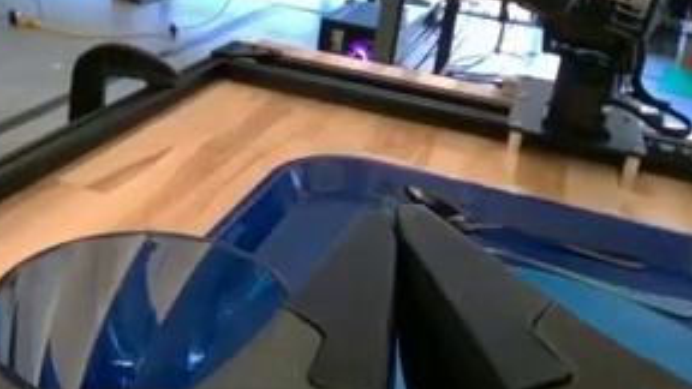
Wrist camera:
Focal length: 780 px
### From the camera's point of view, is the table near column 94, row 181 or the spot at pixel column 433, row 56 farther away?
The spot at pixel column 433, row 56

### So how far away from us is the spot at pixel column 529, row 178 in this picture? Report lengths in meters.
0.690 meters

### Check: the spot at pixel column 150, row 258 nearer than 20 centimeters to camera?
Nope

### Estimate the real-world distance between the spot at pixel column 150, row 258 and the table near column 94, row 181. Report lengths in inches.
12.2 inches

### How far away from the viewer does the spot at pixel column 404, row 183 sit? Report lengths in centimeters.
61.4 centimeters

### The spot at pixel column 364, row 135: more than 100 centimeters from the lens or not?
Nope

